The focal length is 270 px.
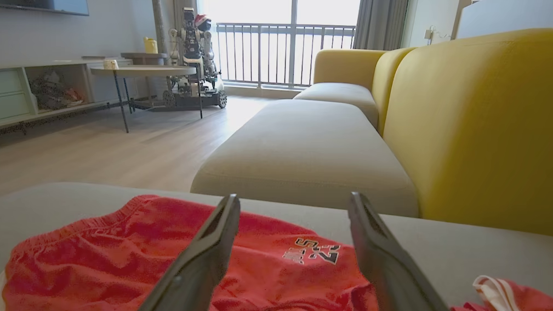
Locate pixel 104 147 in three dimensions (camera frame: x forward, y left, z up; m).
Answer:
(1.726, 1.061, 0.047)

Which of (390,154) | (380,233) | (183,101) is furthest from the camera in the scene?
(183,101)

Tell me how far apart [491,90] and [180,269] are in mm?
568

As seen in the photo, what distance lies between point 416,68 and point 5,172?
196.2cm

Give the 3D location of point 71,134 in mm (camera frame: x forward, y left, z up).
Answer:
(1968, 1453, 145)

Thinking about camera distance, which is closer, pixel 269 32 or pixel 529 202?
pixel 529 202

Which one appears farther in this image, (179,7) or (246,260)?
(179,7)

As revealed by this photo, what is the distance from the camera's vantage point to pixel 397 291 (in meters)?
0.064

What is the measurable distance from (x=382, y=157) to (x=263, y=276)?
22.28 inches

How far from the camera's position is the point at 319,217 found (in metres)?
0.405

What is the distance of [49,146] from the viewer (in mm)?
1746

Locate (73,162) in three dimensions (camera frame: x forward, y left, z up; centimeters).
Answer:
(150.8, 110.3, -4.2)

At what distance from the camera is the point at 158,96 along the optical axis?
2.910 meters

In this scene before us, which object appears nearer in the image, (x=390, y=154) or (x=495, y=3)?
(x=390, y=154)

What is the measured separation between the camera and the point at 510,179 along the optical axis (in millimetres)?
459

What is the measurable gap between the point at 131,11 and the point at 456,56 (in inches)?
117.86

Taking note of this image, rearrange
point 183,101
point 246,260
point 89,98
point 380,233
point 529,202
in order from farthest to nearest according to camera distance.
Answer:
point 183,101 → point 89,98 → point 529,202 → point 246,260 → point 380,233

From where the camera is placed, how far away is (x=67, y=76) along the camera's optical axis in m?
2.123

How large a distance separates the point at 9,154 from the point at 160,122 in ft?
3.096

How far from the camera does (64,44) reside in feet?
6.966

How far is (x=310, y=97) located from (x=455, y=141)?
1271 mm

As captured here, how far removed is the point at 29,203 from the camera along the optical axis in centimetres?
44.7

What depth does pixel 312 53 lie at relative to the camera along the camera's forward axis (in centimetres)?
322.5
